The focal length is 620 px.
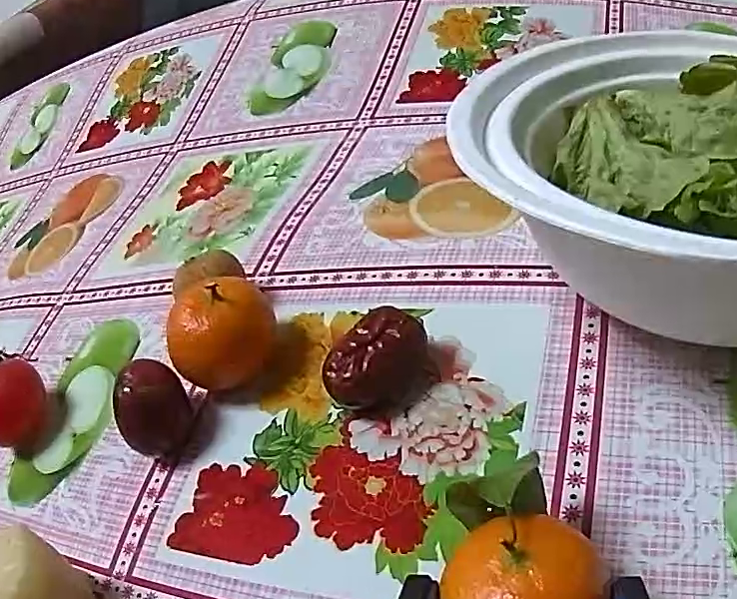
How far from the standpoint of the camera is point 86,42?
59.37 inches

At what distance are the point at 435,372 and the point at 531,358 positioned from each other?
28 mm

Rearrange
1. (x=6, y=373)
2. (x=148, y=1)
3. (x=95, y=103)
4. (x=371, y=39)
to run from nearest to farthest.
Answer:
(x=6, y=373)
(x=371, y=39)
(x=95, y=103)
(x=148, y=1)

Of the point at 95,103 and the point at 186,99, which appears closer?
the point at 186,99

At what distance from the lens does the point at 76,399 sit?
0.726ft

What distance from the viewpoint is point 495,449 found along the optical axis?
5.91 inches

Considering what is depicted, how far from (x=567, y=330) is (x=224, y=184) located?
20.2 cm

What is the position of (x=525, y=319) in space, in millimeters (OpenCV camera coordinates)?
(47, 6, 180)

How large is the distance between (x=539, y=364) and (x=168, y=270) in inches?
6.75

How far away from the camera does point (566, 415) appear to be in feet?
0.496

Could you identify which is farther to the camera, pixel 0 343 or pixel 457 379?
pixel 0 343

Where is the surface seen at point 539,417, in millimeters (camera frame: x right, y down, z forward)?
(44, 31, 153)

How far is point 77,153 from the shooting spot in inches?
15.89

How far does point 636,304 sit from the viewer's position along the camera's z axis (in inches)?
5.51

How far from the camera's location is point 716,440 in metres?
0.132

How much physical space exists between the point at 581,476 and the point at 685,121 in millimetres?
106

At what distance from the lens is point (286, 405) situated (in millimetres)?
183
